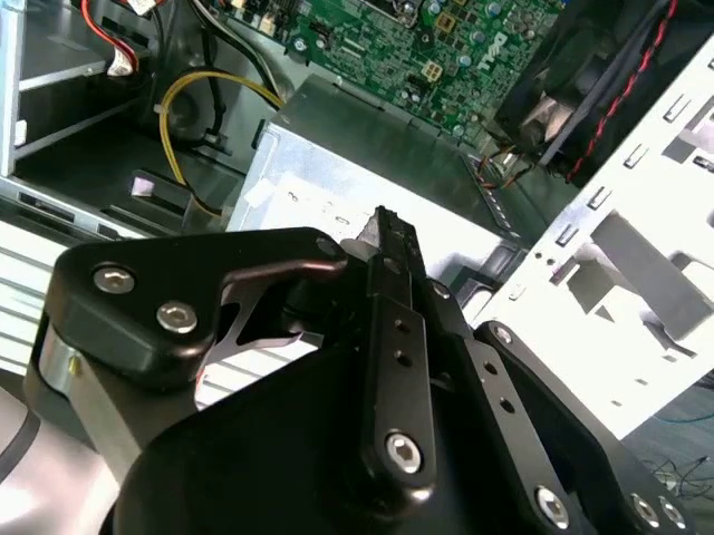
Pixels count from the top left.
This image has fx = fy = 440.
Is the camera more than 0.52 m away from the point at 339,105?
No
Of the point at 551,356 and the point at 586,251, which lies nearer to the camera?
The point at 586,251
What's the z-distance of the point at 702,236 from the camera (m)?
0.383 m
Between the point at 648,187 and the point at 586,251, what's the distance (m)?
0.071 m
